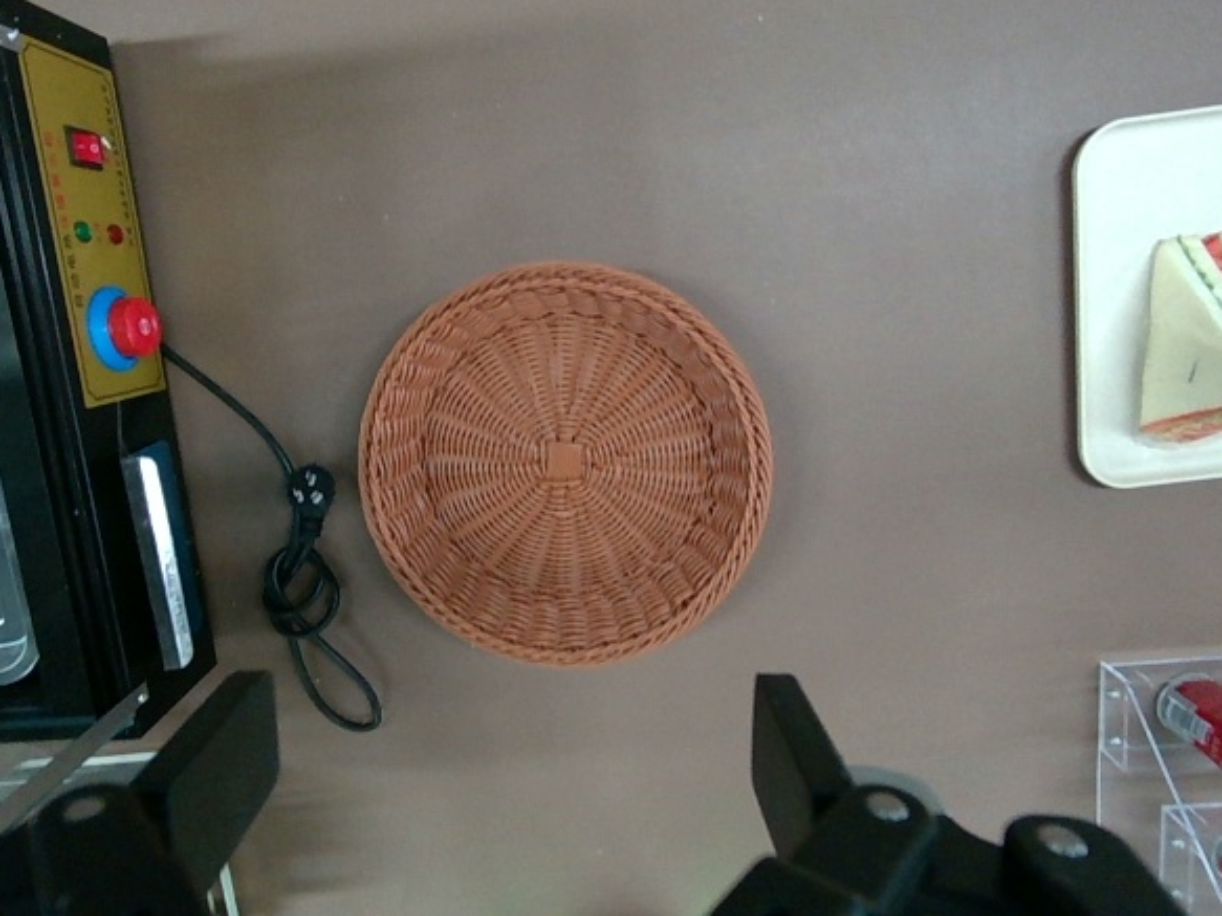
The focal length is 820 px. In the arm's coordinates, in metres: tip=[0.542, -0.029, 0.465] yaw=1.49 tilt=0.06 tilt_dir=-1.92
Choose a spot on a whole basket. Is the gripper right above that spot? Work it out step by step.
Whole basket: at (562, 462)
Where the gripper would land: (597, 405)
Gap right in the image ≈ -0.027 m
Gap up in the image ≈ -0.044 m
Image right, in the arm's axes = (cos(yaw), sin(yaw)) = (cos(1.49), sin(1.49)) = (0.081, 0.997)
Image up, in the arm's axes = (-sin(yaw), cos(yaw)) = (-0.997, 0.081)
Move = gap right × image right + gap up × image up = -0.027 × (0.081, 0.997) + (-0.044) × (-0.997, 0.081) = (0.042, -0.030) m
Target = tip + move = (0.542, -0.029) + (0.042, -0.030) = (0.584, -0.059) m
Length of the move = √(0.042² + (-0.030)²) = 0.052 m
Lined up (within 0.02 m)? 0.052 ≥ 0.02, so no
